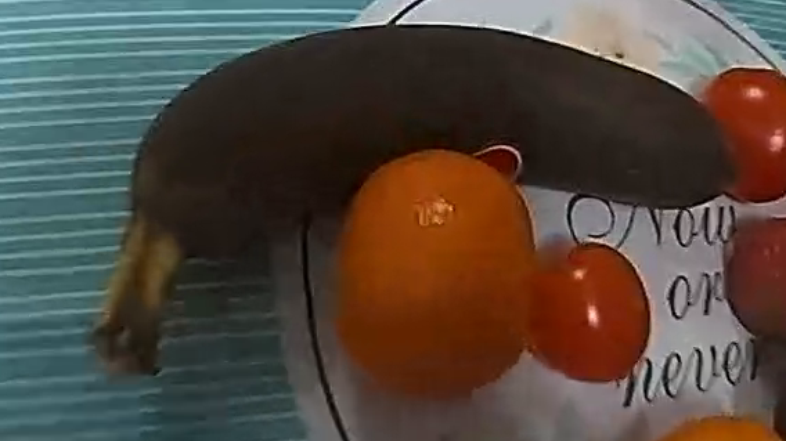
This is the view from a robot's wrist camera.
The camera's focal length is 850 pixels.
Prompt: Reading the picture like a line of English text, which of the banana or the orange seen at [436, 237] would you reach first?
Response: The banana

Prompt: Which has less clearance from the photo's top edge, the orange seen at [436, 237] or the banana?
Response: The banana

Prompt: Suppose the picture is mirrored left-to-right. Is the orange seen at [436, 237] then to the left or right of the banana?
Response: Left

